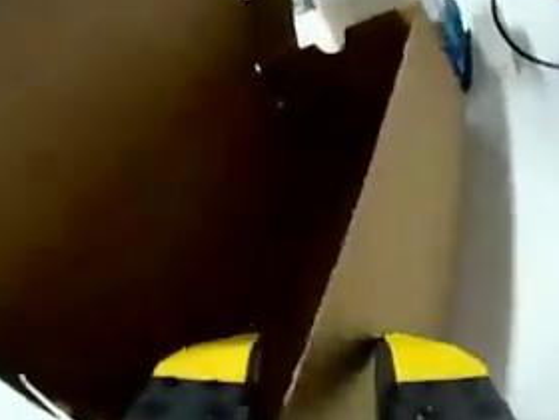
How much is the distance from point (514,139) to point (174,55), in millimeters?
234 mm

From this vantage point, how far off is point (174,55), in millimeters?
Approximately 221 mm.

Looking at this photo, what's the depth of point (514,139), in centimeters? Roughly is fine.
Roughly 26 cm from the viewpoint.

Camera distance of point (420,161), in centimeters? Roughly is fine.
19 cm from the camera.

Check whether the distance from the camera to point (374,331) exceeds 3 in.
yes

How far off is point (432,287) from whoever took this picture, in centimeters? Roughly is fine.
Close to 18 cm.

